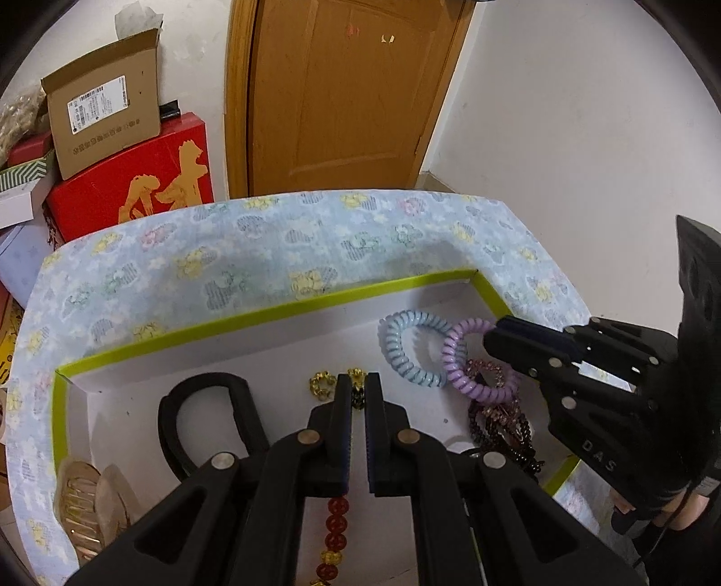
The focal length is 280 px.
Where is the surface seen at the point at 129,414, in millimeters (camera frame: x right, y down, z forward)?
(-127, 58, 108)

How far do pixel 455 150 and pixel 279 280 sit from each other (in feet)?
4.238

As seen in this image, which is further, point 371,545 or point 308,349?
point 308,349

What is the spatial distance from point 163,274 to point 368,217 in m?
0.183

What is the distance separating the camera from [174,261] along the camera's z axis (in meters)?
0.177

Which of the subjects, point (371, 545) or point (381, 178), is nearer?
point (371, 545)

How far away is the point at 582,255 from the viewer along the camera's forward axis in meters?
0.838

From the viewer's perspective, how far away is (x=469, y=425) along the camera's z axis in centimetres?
14.3

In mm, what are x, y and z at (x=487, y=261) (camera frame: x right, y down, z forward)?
(126, -47, 244)

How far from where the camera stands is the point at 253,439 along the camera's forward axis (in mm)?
107

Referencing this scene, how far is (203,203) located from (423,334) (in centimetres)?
65.3

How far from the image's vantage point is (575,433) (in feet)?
0.259

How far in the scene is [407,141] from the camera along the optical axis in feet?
3.400

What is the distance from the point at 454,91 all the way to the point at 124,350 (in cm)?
141.1

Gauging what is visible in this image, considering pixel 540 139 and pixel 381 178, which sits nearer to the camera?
pixel 540 139

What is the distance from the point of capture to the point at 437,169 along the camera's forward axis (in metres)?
1.248

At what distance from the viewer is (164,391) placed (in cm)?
12.1
